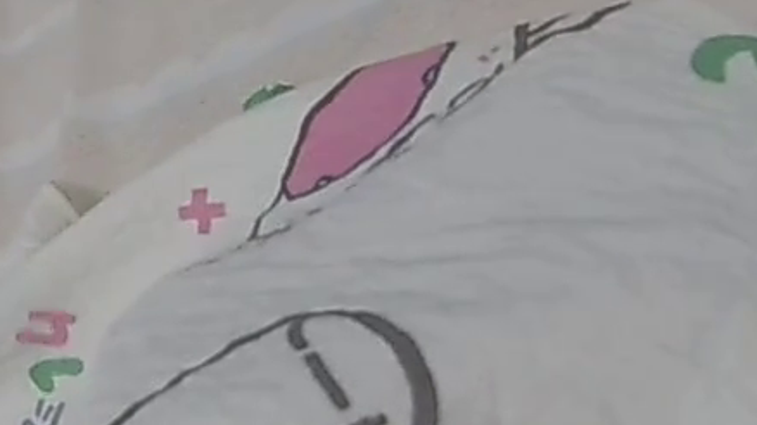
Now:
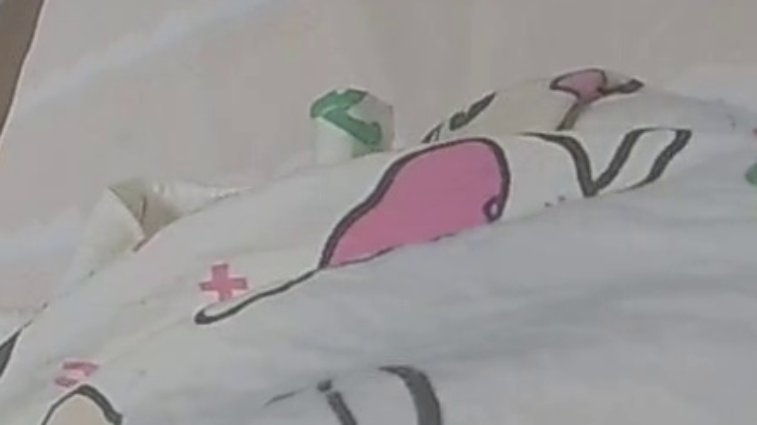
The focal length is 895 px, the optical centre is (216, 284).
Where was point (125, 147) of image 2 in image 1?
out of view
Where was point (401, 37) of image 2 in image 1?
out of view
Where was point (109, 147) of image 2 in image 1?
out of view
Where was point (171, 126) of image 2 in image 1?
out of view
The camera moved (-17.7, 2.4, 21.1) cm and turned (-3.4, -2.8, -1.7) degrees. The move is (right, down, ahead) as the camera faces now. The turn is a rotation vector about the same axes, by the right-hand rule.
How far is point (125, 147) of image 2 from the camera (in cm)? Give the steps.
Match in image 1: out of view, so can't triangulate
Estimated depth: about 31.2 cm
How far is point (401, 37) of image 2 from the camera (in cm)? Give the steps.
Match in image 1: out of view, so can't triangulate
Estimated depth: about 21.4 cm
